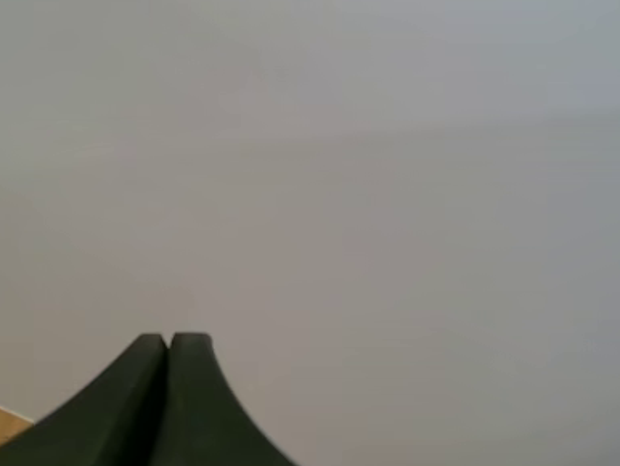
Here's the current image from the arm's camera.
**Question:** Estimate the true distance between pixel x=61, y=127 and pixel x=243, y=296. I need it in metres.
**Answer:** roughly 0.148 m

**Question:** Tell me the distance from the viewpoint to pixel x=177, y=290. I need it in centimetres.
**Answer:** roughly 38.7 cm

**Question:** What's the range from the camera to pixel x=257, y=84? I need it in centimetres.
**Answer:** roughly 30.2 cm

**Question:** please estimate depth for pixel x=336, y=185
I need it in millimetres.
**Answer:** roughly 334 mm

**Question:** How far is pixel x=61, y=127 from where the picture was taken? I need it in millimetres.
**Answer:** roughly 324 mm

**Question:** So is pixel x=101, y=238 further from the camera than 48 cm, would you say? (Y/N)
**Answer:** N

